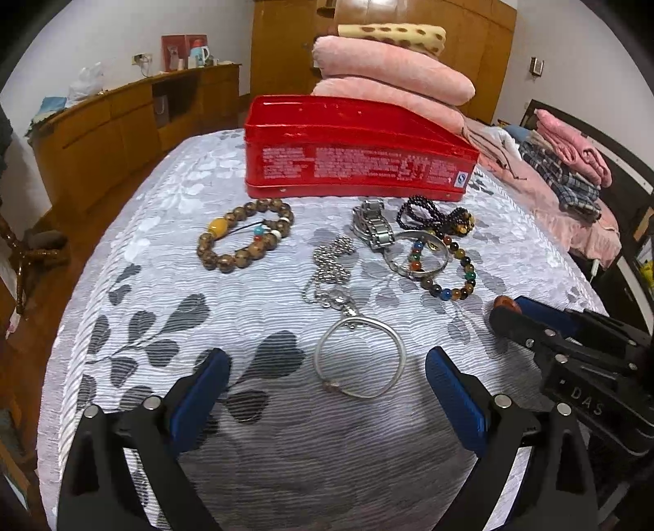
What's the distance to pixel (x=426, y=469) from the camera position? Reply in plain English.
Seen from the camera, pixel (x=426, y=469) lies at a depth of 86 mm.
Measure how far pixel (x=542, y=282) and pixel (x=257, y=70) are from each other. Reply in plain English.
Pixel (x=542, y=282) and pixel (x=257, y=70) are 4243 mm apart.
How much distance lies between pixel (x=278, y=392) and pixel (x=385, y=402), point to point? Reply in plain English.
Taking depth into account, pixel (x=278, y=392) and pixel (x=385, y=402) are 52 mm apart.
